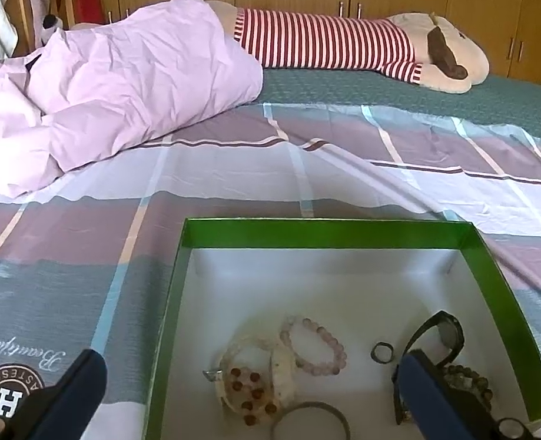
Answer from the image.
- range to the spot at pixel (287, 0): 103 centimetres.
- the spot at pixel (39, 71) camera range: 49 centimetres.
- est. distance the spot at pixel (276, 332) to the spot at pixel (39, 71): 57 centimetres.
